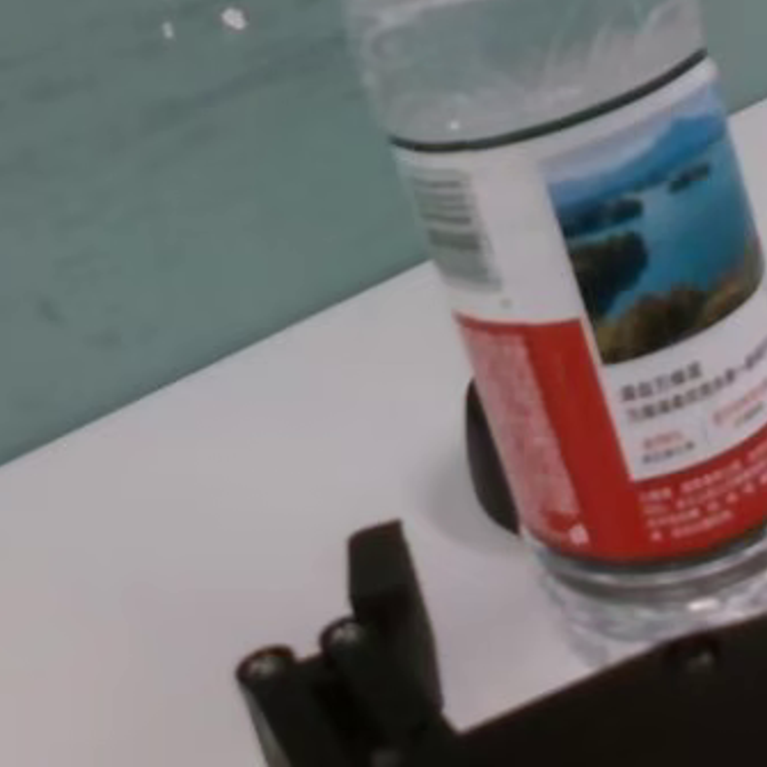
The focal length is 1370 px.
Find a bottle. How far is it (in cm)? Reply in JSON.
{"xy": [520, 5], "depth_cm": 23.2}
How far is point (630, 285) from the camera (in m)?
0.245
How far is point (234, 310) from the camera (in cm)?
54.7
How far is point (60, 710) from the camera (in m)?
0.353
